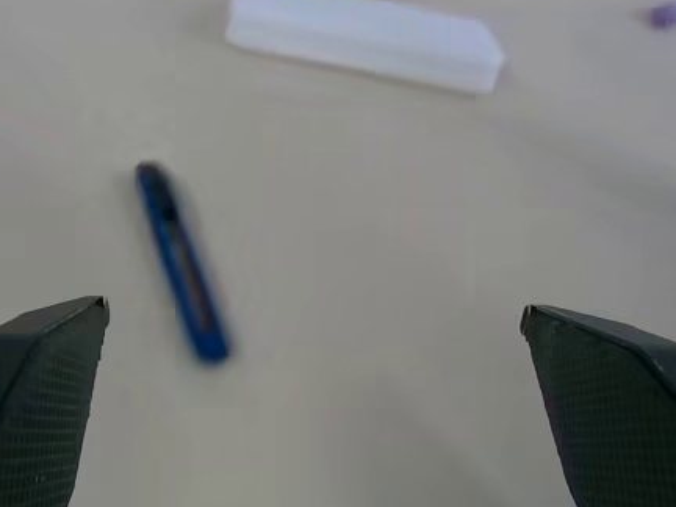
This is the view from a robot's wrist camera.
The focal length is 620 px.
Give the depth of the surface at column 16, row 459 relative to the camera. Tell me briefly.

Approximately 6.3 centimetres.

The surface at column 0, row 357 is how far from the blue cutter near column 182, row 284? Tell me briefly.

Around 16.5 centimetres, point to point.

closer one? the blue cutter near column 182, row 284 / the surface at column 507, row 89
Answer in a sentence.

The nearer one is the blue cutter near column 182, row 284.

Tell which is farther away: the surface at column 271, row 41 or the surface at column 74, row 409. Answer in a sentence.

The farther one is the surface at column 271, row 41.

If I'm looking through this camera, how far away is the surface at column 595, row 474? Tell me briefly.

Depth: 8.3 centimetres.

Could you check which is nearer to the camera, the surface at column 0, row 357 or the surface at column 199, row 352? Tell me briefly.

the surface at column 0, row 357

